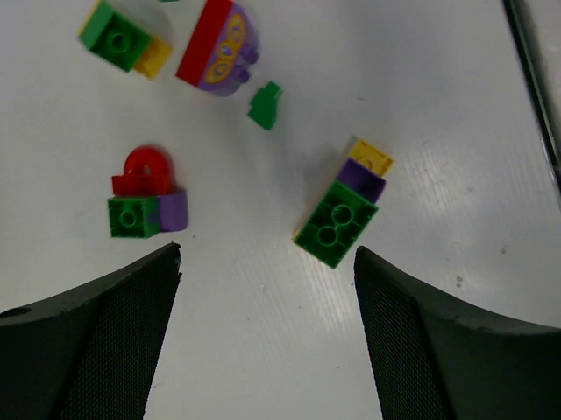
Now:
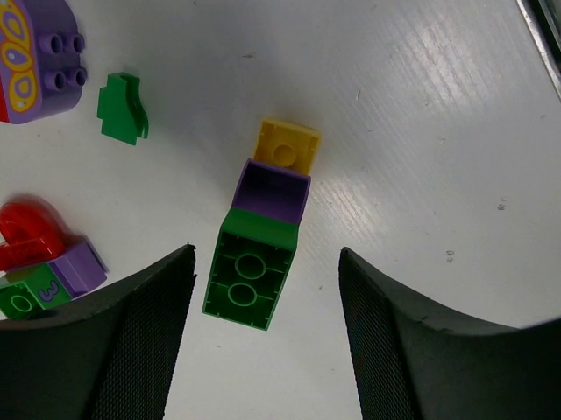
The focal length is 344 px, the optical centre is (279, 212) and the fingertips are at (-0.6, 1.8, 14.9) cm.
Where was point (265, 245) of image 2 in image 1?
[358, 200]
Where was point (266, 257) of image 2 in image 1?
[355, 211]
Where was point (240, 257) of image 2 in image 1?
[337, 206]
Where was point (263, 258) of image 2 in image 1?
[353, 211]
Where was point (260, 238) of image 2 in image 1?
[357, 195]
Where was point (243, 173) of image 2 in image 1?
[346, 160]
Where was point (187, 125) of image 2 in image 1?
[299, 130]
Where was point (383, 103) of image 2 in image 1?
[437, 154]
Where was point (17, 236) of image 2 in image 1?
[141, 171]
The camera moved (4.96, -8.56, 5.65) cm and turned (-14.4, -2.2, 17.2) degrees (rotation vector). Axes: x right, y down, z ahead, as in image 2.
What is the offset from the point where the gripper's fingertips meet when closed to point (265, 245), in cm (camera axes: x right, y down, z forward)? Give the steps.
In image 1: (358, 200)
Lens distortion: small
Corrected for the turn = (358, 200) rotated by (14.4, 2.2, -17.2) degrees = (355, 85)
Parallax in y = 85 - 245 = -160 px
Pixels from centre = 85 - 212 = -127 px
Depth = (focal length * move down - pixels from centre * move ahead) / parallax = (344 * (-8.56) - (-127) * 5.65) / (-160) = (-2944.64 - (-717.55)) / (-160) = -2227.09 / (-160) = 13.9 cm
Right of the camera = (x - centre x) * depth / focal length = (265 - 279) * 13.9 / 344 = -0.6 cm
Down from the camera = (y - centre y) * depth / focal length = (245 - 212) * 13.9 / 344 = 1.3 cm
Offset = (right, down, depth) - fingertips = (-0.6, 1.3, 13.9) - (-0.6, 1.8, 14.9) = (0.0, -0.5, -1.0) cm
Between the fingers? maybe
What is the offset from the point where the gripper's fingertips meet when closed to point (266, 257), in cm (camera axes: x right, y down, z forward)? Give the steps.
In image 1: (355, 211)
Lens distortion: small
Corrected for the turn = (355, 211) rotated by (14.4, 2.2, -17.2) degrees = (355, 97)
Parallax in y = 97 - 257 = -160 px
Pixels from centre = 97 - 212 = -115 px
Depth = (focal length * move down - pixels from centre * move ahead) / parallax = (344 * (-8.56) - (-115) * 5.65) / (-160) = (-2944.64 - (-649.75)) / (-160) = -2294.89 / (-160) = 14.3 cm
Right of the camera = (x - centre x) * depth / focal length = (266 - 279) * 14.3 / 344 = -0.5 cm
Down from the camera = (y - centre y) * depth / focal length = (257 - 212) * 14.3 / 344 = 1.9 cm
Offset = (right, down, depth) - fingertips = (-0.5, 1.9, 14.3) - (-0.6, 1.8, 14.9) = (0.1, 0.1, -0.6) cm
Between the fingers? yes
